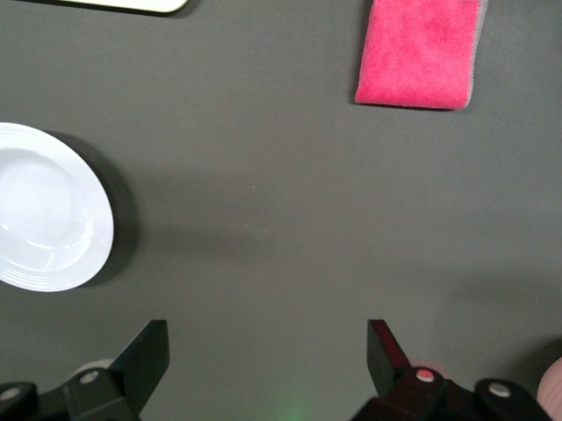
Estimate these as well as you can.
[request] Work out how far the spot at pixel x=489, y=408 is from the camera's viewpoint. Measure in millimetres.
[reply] 89 millimeters
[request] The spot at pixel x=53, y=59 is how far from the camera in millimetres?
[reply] 391 millimeters
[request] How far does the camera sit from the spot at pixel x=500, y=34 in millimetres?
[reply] 361 millimeters
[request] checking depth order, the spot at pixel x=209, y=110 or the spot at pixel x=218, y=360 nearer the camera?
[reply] the spot at pixel x=209, y=110
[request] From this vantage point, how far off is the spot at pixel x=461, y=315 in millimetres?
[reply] 472 millimeters
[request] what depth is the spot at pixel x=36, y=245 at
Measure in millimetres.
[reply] 454 millimeters
